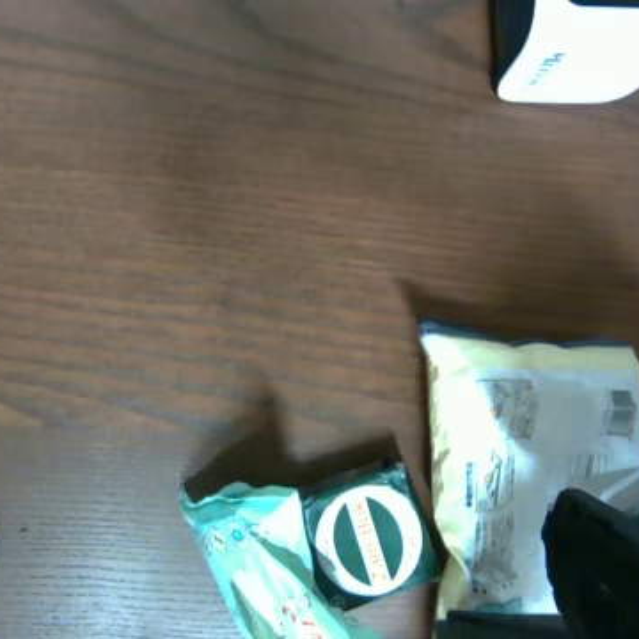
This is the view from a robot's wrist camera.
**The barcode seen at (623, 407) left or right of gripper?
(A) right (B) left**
(A) right

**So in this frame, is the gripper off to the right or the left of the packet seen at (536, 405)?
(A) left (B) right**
(A) left

